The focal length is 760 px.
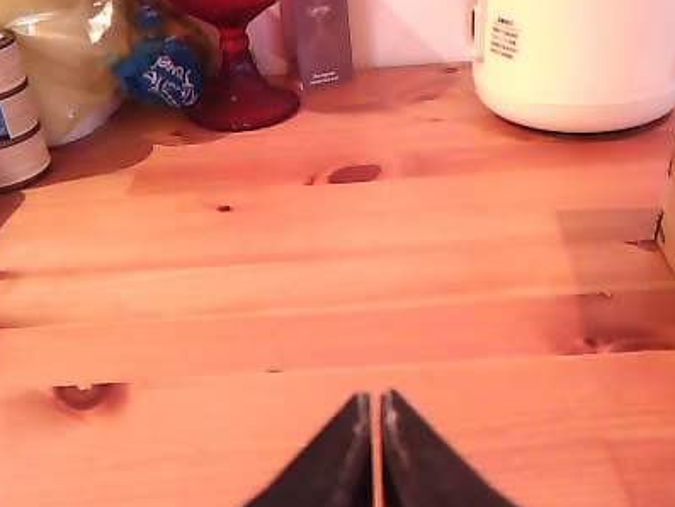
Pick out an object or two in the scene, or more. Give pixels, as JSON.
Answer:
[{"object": "goblet", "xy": [221, 0]}]

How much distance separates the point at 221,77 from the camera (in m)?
0.605

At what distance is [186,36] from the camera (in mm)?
618

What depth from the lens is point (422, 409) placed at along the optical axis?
1.044ft

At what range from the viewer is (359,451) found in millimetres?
105

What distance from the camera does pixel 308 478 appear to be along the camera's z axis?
9.6 centimetres

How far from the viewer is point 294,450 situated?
0.305 metres

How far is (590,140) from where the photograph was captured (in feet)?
1.705

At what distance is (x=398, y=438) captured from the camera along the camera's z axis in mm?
109

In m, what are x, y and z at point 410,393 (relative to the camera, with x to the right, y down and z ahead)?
(0.031, 0.060, 0.327)
